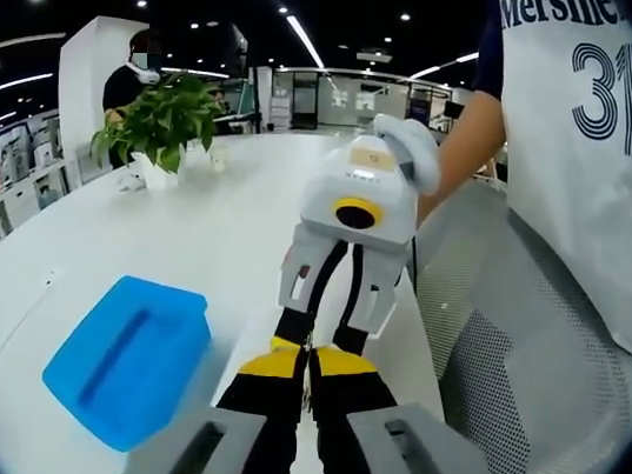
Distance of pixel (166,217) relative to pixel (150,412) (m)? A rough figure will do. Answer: about 0.44 m
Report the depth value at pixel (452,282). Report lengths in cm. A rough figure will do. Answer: about 29 cm
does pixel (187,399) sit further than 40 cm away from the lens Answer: no
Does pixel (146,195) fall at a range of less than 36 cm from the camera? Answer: no
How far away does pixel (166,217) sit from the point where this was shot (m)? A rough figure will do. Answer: about 0.46 m
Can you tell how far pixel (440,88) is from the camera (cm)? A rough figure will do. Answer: about 488 cm
